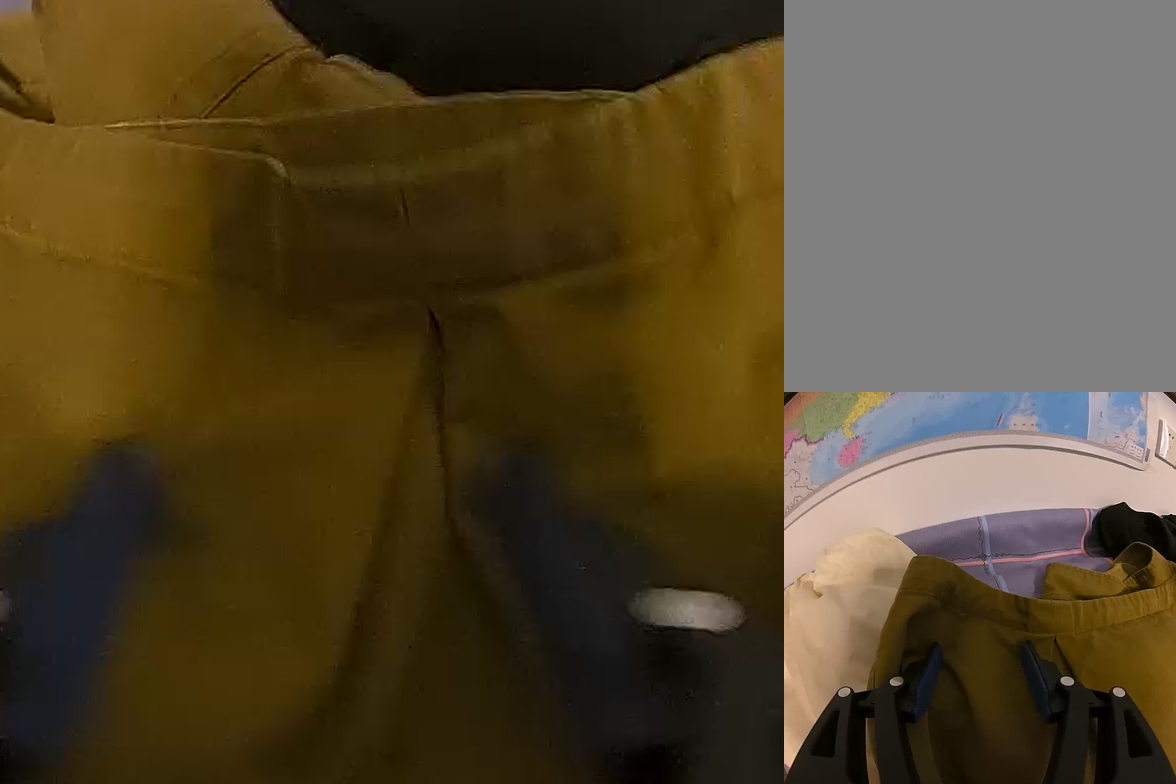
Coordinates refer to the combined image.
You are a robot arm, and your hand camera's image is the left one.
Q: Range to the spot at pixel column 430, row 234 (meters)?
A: 0.130 meters.
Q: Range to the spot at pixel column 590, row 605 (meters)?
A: 0.083 meters.
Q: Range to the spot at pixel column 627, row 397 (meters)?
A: 0.123 meters.
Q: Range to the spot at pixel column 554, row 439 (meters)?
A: 0.124 meters.
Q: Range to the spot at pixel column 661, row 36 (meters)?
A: 0.143 meters.
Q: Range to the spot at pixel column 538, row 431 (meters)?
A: 0.125 meters.
